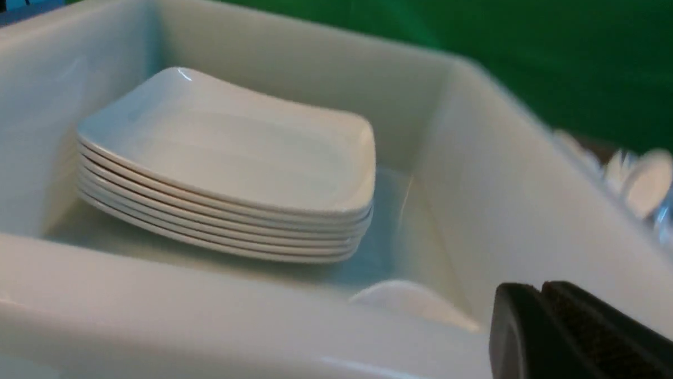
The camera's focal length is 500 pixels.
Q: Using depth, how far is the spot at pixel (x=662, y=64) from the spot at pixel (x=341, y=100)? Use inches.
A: 16.6 in
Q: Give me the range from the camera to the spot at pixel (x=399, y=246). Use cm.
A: 49.0 cm
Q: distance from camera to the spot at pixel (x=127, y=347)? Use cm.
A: 12.2 cm
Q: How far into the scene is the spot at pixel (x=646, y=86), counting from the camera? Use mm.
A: 669 mm
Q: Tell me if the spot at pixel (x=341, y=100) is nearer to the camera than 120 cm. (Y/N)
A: Y
